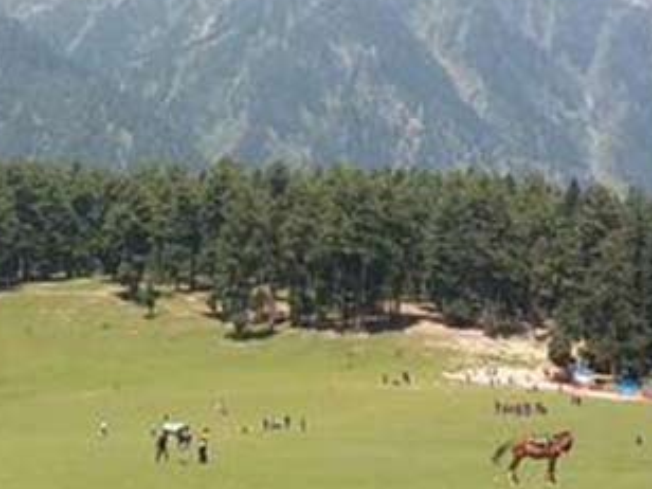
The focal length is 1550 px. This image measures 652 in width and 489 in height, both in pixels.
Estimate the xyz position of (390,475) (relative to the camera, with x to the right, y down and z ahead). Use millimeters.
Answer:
(2778, 10224, 69874)

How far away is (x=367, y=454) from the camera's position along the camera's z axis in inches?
3195

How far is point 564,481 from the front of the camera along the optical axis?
215 feet

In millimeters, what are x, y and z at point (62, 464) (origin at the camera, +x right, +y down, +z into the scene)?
(-13267, 11166, 77520)

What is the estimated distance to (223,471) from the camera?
74.0 m

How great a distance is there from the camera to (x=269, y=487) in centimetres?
6539

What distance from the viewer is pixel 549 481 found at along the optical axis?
212 feet

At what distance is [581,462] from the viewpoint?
245 ft

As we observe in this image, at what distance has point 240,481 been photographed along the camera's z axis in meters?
68.6

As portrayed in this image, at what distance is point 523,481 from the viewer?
65.6 metres

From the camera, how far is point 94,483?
68.8 metres
